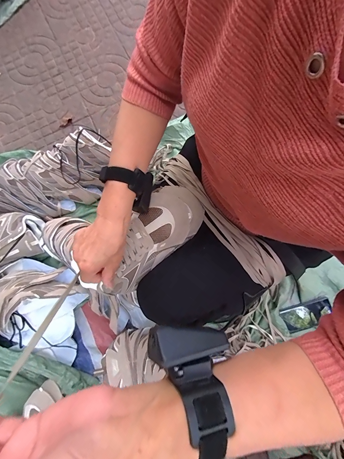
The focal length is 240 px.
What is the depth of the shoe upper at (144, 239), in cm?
44.8
